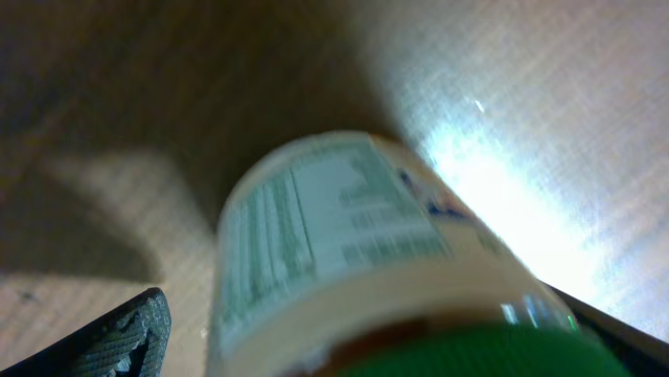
To carry the green cap at (500, 350) over to the bottle at (372, 287), should the arm head toward the left side of the frame?
Options: yes | no
Answer:
yes
When swapping the green cap at (500, 350) and the bottle at (372, 287), which object travels toward the right of the frame: the green cap at (500, 350) or the bottle at (372, 287)?
Options: the green cap | the bottle
Answer:
the bottle
